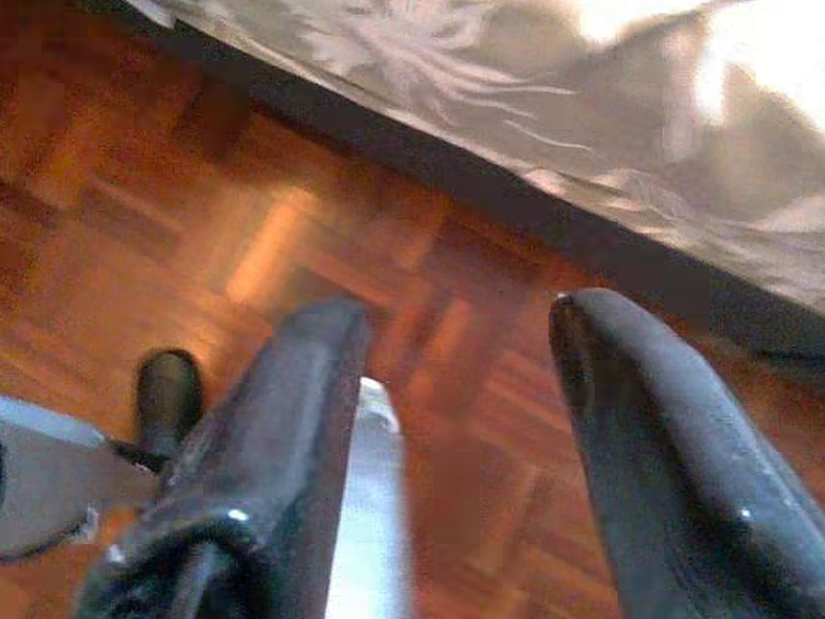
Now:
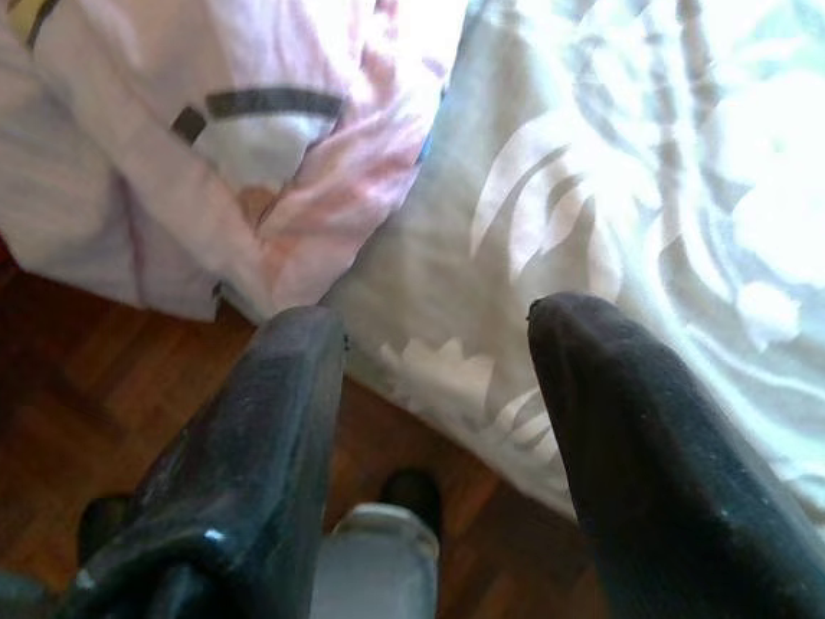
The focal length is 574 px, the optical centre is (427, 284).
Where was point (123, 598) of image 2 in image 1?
on the gripper
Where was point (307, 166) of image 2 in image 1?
out of view
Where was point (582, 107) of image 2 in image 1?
out of view
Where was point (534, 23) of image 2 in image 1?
out of view
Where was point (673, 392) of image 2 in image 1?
on the gripper
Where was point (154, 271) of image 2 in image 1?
out of view
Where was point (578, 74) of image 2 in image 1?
out of view
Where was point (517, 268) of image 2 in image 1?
out of view
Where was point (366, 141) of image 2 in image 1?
out of view
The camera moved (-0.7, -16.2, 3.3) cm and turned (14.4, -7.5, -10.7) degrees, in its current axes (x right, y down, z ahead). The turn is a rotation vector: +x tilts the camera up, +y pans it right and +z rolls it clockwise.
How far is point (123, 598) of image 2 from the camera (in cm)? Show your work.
Match in image 1: it moves with the camera, so can't triangulate
Estimated depth ~ 5.5 cm
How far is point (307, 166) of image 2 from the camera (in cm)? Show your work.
Match in image 1: out of view, so can't triangulate
Estimated depth ~ 23.7 cm
